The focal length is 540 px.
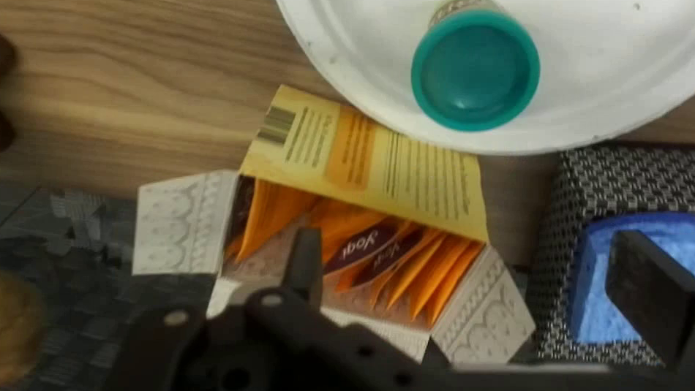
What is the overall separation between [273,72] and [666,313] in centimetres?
21.2

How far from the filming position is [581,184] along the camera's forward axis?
0.799 ft

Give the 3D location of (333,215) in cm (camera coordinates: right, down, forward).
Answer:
(-0.7, 1.0, 26.3)

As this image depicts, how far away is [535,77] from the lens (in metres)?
0.21

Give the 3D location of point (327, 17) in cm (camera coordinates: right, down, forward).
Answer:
(-0.9, -8.1, 24.2)

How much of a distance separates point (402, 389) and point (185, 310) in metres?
0.05

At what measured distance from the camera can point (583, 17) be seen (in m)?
0.24

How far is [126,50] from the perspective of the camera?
282mm

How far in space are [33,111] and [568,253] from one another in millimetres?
301

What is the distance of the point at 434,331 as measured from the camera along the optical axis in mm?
245

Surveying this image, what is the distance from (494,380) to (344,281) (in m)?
0.15

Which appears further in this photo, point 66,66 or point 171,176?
point 171,176

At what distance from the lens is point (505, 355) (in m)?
0.23

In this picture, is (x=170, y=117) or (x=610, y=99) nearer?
(x=610, y=99)

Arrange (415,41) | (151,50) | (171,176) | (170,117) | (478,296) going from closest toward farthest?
(478,296) → (415,41) → (151,50) → (170,117) → (171,176)

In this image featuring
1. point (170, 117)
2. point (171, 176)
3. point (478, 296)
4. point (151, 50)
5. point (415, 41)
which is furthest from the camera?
point (171, 176)

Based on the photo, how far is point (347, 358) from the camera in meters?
0.09

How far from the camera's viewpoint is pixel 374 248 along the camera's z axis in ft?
0.80

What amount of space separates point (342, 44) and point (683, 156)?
0.18 meters

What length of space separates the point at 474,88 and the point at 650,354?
0.503ft

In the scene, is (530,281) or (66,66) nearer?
(66,66)

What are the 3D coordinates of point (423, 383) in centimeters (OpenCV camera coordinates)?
(1.2, 2.9, 8.5)

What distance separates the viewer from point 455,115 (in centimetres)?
22.2
